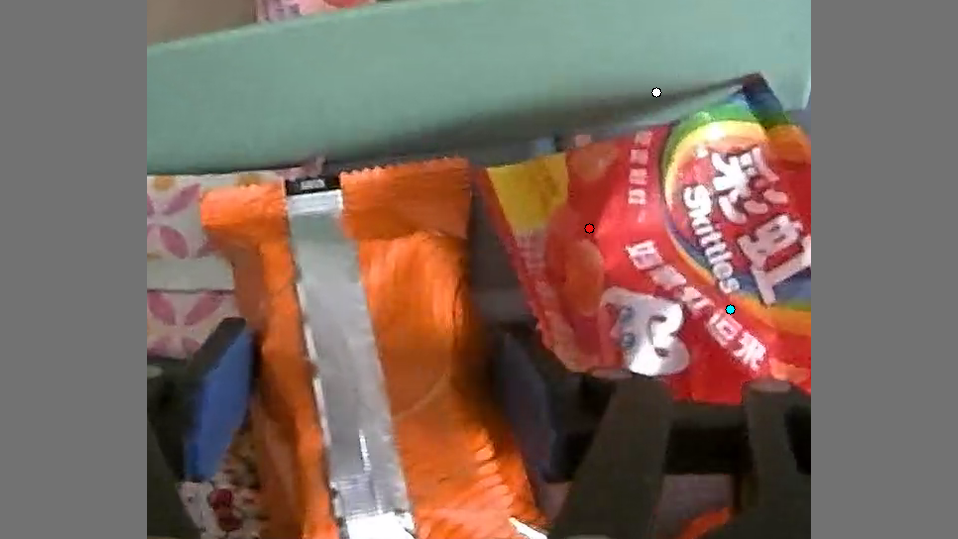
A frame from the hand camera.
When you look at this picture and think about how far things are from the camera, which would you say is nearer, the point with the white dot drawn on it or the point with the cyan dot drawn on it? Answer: the point with the cyan dot drawn on it
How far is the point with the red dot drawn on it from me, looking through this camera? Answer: 0.160 metres
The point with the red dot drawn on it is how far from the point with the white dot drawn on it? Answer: 0.046 metres
